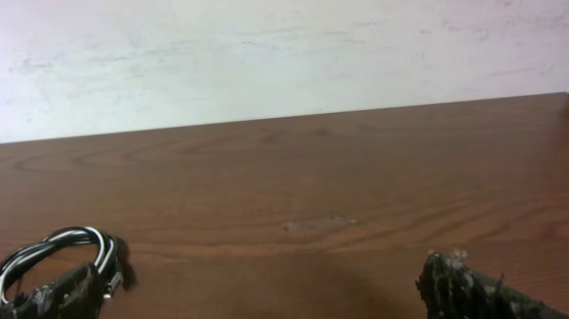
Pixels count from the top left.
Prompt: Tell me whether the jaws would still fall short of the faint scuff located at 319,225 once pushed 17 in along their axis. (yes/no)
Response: no

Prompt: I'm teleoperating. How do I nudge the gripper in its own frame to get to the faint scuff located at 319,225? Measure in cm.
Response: 7.3 cm right / 12.7 cm down / 22.9 cm forward

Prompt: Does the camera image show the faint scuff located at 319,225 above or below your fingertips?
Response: above

